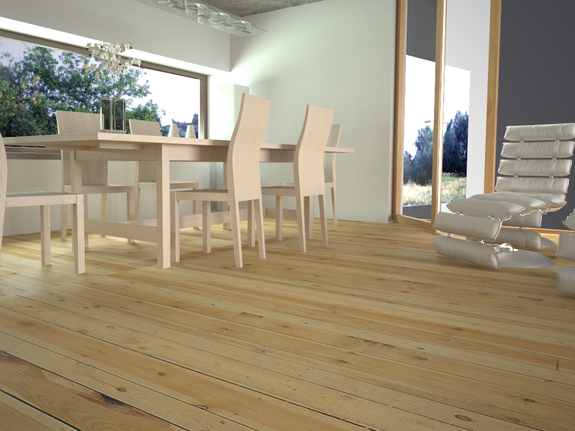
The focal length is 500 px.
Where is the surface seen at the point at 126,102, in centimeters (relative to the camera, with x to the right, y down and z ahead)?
(-181, -110, 559)

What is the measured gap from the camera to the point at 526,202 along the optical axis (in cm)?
296

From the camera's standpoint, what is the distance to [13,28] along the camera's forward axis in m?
4.38

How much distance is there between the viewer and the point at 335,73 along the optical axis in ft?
18.2

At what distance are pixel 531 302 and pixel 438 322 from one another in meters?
0.59

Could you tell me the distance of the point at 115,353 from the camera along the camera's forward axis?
1.59 m

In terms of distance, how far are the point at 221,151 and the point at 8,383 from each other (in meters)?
2.06

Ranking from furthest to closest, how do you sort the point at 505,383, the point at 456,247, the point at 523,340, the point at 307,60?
the point at 307,60
the point at 456,247
the point at 523,340
the point at 505,383

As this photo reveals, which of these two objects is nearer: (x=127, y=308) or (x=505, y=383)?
(x=505, y=383)

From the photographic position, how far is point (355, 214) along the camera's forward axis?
18.0 ft

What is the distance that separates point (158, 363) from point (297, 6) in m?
5.08

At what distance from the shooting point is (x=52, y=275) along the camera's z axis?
2.70 metres

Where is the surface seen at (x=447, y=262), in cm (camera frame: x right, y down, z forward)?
(101, 39, 313)

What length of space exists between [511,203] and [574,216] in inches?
22.4

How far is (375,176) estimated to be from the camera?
210 inches

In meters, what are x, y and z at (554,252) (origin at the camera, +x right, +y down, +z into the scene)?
(1.89, 0.37, 3.53)

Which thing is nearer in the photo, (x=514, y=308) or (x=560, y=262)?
(x=514, y=308)

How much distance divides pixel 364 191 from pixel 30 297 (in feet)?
12.4

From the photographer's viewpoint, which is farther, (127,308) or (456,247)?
(456,247)

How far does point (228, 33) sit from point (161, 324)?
5.13 meters

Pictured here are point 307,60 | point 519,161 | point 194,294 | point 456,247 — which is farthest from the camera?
point 307,60

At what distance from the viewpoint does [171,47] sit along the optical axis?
5541mm

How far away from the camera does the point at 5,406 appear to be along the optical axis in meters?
1.24
